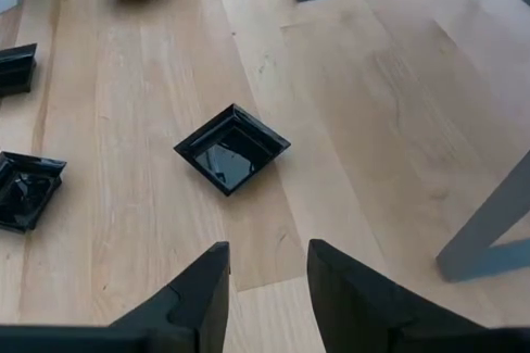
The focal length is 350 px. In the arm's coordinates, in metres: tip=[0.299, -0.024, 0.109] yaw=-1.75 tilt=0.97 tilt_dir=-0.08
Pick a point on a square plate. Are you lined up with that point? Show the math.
Square plate: pixel (230, 148)
Where the gripper would land if lowered straight down: (278, 337)
Gap right in the image: about -0.027 m
Gap up in the image: about 0.137 m
Image right, in the arm's axes = (cos(yaw), sin(yaw)) = (cos(-1.75), sin(-1.75)) = (-0.178, -0.984)
Image up, in the arm's axes = (-sin(yaw), cos(yaw)) = (0.984, -0.178)
Move = gap right * image right + gap up * image up = -0.027 * (-0.178, -0.984) + 0.137 * (0.984, -0.178) = (0.140, 0.002) m
Target = tip + move = (0.299, -0.024) + (0.140, 0.002) = (0.439, -0.022) m
Length of the move = sqrt(0.140^2 + 0.002^2) = 0.140 m
Lined up (within 0.02 m)? 0.140 >= 0.02, so no
